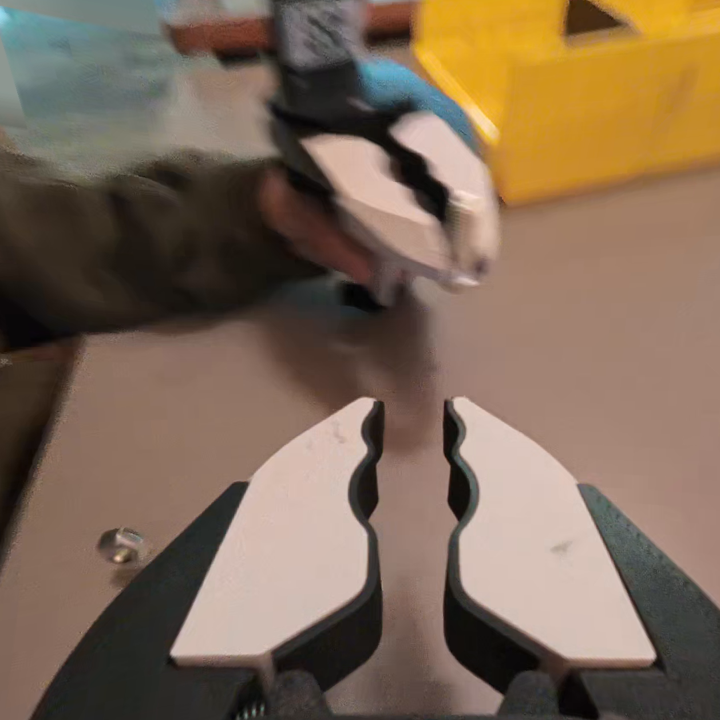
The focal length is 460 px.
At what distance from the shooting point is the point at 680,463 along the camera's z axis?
211 mm

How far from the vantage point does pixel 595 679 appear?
5.2 centimetres

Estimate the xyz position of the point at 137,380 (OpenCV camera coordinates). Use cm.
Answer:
(-13.7, 1.8, 31.2)

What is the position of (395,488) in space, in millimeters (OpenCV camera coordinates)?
(20, 68, 229)

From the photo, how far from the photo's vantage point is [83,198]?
319mm

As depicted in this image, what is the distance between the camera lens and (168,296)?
0.330 metres

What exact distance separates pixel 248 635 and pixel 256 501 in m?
0.029

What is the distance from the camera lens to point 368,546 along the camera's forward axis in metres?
0.076

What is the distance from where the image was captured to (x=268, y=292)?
351mm

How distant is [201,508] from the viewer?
23.9 centimetres

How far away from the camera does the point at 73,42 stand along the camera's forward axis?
373.5 cm

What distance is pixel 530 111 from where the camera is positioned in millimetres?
337

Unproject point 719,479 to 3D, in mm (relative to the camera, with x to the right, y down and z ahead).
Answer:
(179, 60, 202)
